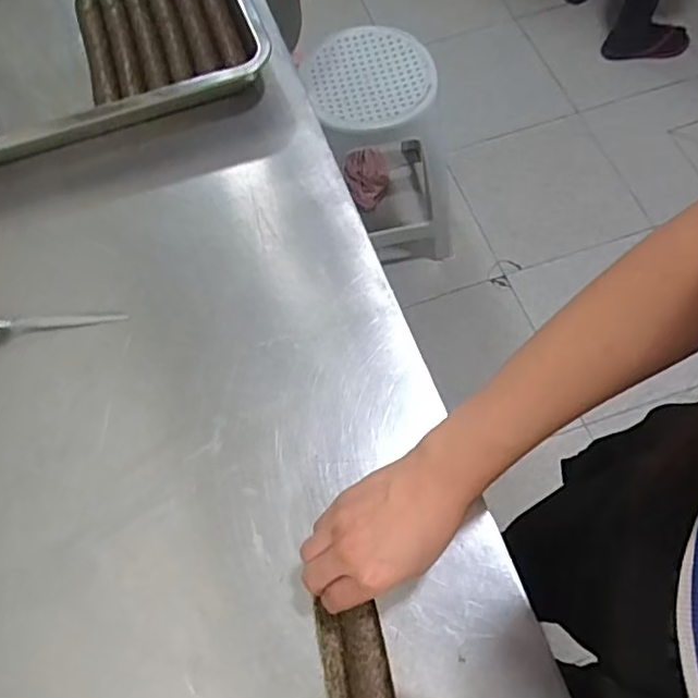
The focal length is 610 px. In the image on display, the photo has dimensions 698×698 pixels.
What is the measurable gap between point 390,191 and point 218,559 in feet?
4.393

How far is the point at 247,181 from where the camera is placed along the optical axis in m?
0.620

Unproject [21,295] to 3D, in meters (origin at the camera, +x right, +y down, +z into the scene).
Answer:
(-0.313, -0.051, 0.573)

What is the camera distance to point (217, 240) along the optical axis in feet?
1.938

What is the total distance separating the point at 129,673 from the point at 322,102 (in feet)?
3.265

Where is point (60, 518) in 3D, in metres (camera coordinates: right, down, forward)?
(-0.230, 0.135, 0.482)

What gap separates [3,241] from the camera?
60.1 cm

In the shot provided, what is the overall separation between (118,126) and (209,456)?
0.385m

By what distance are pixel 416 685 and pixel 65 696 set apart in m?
0.250

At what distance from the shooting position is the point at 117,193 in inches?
24.63

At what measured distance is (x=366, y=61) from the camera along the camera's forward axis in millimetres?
1193

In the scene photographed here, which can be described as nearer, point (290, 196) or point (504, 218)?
point (290, 196)

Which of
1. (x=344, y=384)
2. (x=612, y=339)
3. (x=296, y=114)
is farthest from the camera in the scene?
(x=296, y=114)

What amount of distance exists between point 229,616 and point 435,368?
1.071 meters

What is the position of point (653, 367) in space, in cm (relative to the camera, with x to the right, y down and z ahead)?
(17.5, 1.0, 35.5)

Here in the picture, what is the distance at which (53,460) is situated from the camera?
0.497 m

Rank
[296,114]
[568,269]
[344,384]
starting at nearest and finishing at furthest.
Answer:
[344,384] < [296,114] < [568,269]

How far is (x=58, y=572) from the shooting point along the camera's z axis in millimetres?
469

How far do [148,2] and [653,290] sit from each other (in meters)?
0.675

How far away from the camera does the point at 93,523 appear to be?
0.480 meters

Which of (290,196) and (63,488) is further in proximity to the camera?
(290,196)

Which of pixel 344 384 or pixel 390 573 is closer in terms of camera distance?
pixel 390 573

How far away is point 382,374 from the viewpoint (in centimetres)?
52.4
